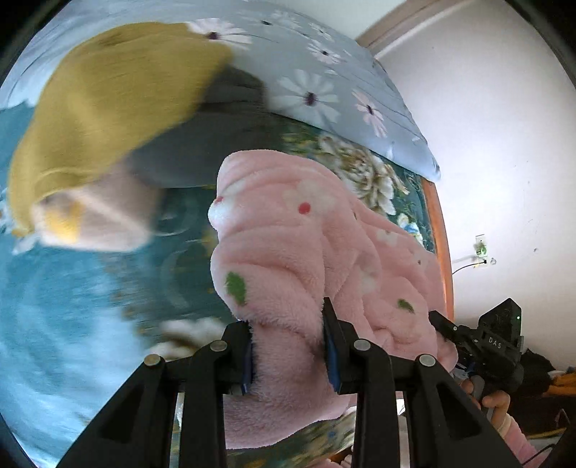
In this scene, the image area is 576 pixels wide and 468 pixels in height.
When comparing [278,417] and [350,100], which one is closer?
[278,417]

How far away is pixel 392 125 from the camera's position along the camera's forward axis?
0.551 meters

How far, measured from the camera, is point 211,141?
0.268 metres

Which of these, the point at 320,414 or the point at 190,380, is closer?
the point at 190,380

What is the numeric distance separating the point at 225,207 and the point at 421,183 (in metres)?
0.783

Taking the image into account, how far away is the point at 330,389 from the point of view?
0.093 m

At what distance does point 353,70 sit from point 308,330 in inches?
31.02

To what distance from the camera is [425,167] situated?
2.141 feet

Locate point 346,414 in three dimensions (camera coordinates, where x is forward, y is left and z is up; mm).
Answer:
(307, -107, -305)

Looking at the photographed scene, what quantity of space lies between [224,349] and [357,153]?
0.513 meters

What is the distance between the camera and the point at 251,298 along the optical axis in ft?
0.300

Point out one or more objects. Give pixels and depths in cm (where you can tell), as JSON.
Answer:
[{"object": "dark grey garment", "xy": [202, 151], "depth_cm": 26.0}, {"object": "mustard-yellow garment", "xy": [119, 108]}, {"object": "white wall", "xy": [504, 144]}, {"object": "light blue daisy-print quilt", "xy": [324, 79], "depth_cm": 43.3}, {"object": "fluffy pink garment", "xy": [295, 245], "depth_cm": 10.8}]

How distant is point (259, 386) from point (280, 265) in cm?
5.5

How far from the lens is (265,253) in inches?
4.07

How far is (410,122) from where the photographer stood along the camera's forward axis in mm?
653

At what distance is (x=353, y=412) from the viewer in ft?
1.031

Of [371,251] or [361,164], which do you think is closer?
[371,251]

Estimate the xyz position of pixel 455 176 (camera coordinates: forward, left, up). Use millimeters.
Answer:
(1021, -1013, 411)
